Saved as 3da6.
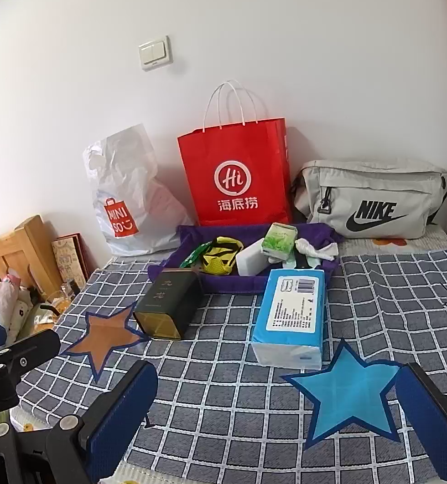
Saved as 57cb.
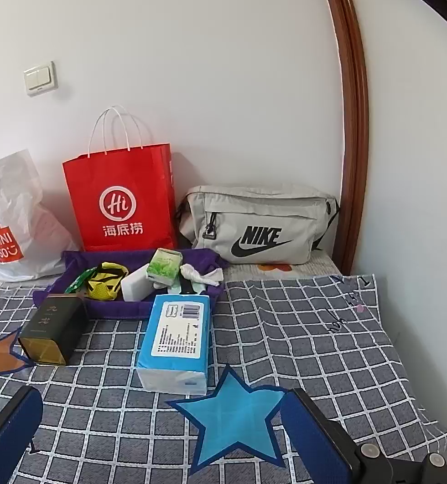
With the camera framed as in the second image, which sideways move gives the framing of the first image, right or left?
Left.
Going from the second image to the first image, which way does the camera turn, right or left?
Left.
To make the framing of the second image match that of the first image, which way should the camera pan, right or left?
Left.
